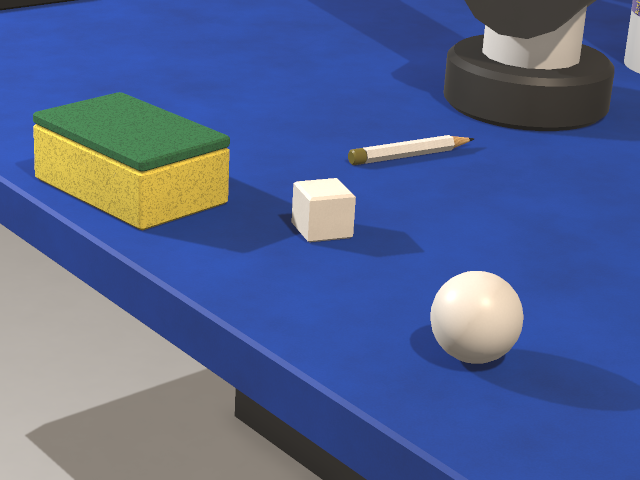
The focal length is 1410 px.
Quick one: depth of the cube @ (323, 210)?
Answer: It's about 71.2 centimetres away.
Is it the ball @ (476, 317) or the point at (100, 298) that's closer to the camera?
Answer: That would be the ball @ (476, 317).
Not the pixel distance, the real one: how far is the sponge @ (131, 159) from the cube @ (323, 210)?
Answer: Just about 10.0 centimetres.
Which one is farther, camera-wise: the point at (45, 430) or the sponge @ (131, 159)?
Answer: The point at (45, 430) is farther.
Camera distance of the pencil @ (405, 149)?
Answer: I'd estimate 83.3 centimetres.
